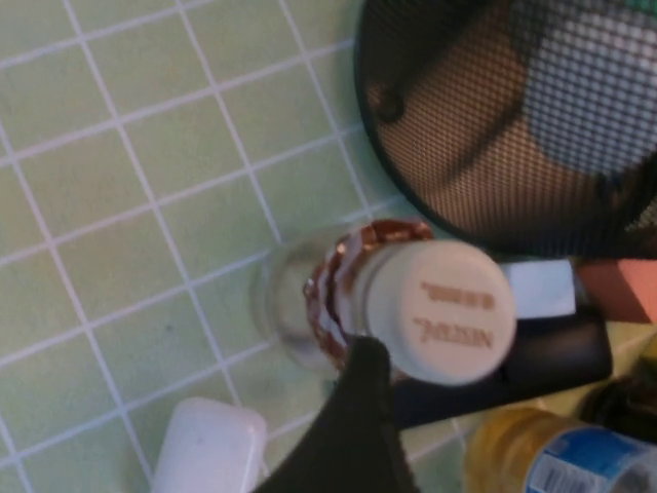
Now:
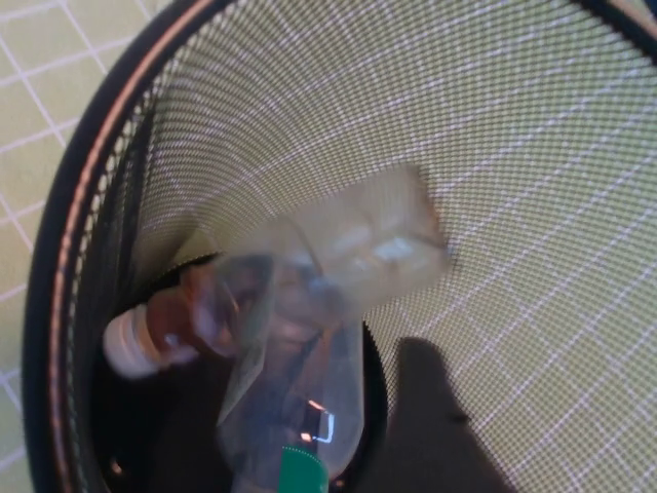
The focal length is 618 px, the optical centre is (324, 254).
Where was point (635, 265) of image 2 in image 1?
out of view
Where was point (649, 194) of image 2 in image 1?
out of view
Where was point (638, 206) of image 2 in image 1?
out of view
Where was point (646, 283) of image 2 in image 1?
out of view
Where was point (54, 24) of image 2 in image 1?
out of view
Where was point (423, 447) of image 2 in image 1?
on the gripper
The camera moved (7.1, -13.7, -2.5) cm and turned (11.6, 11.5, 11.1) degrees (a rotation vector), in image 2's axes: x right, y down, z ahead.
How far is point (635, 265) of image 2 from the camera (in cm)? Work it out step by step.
In image 1: out of view, so can't triangulate
Estimated depth ~ 54.0 cm
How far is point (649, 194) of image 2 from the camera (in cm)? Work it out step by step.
In image 1: out of view, so can't triangulate
Estimated depth ~ 57.3 cm
